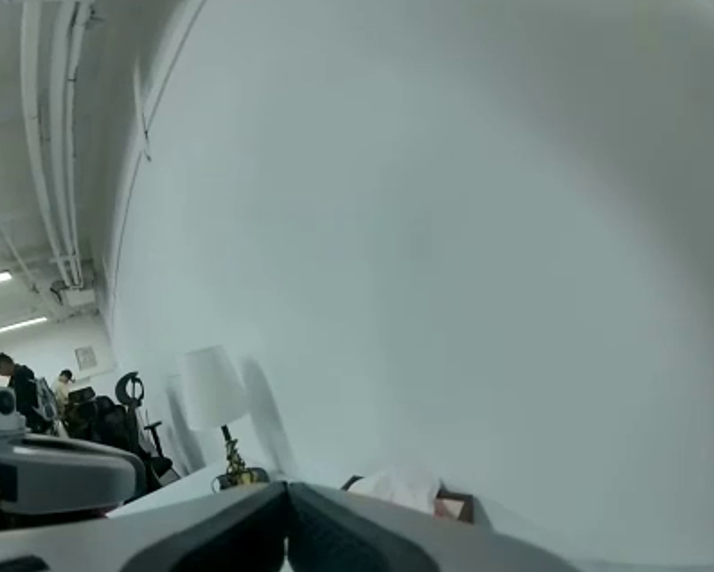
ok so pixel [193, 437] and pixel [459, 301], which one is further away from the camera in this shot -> pixel [193, 437]
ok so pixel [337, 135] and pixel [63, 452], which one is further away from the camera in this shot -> pixel [337, 135]
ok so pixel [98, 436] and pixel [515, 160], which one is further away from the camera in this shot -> pixel [98, 436]
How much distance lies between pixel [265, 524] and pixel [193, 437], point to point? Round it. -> 57 inches
